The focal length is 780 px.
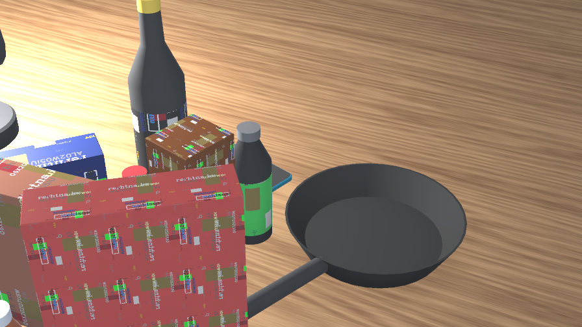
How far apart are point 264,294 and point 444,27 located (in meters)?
0.948

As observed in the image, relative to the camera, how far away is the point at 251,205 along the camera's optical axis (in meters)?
1.013

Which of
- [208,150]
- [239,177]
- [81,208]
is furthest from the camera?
[239,177]

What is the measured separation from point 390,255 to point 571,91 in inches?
23.44

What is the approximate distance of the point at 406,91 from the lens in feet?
4.620

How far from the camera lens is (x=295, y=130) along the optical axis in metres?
1.296

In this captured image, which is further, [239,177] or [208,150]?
[239,177]

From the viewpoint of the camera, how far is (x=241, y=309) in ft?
2.469

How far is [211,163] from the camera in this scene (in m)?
0.880

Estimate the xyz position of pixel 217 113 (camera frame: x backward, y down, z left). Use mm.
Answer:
(-1338, -85, 126)

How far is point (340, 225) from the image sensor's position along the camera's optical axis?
107.9 centimetres

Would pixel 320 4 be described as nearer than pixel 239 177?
No

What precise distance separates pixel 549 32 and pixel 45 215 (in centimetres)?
126.5

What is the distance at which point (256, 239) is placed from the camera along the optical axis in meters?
1.046

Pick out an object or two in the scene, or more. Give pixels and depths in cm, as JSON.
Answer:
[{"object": "pan", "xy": [367, 229], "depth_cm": 107.2}, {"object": "bottle", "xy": [254, 182], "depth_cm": 99.3}]

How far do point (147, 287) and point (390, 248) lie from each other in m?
0.421

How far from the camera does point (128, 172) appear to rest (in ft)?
3.076

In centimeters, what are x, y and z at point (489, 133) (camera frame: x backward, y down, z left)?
(-129.1, -5.0, -32.9)
